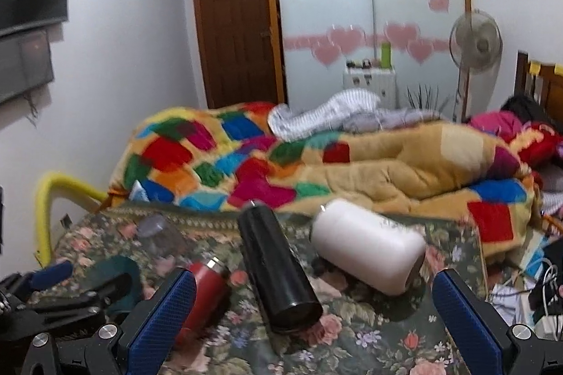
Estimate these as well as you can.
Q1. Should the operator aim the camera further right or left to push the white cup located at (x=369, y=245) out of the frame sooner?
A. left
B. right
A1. A

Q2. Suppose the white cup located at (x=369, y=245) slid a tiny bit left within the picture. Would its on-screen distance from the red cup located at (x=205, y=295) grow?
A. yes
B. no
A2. B

